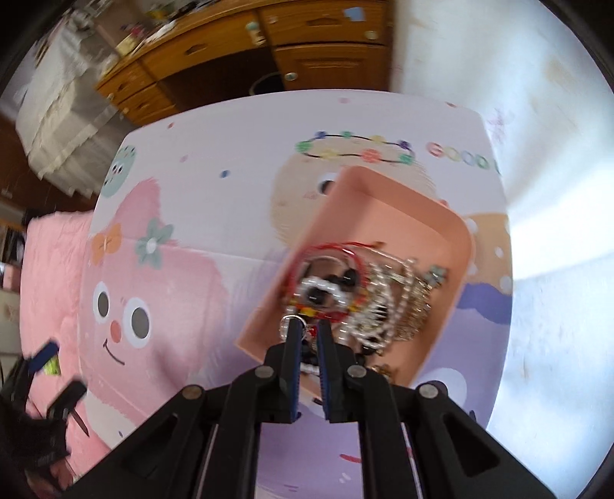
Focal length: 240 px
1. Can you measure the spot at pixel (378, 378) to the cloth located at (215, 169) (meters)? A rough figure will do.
0.29 m
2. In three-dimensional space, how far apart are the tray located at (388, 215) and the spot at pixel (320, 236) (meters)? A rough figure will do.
0.07 m
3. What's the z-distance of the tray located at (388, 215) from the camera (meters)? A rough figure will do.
0.21 m
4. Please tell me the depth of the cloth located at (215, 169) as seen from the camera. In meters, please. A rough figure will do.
0.26 m
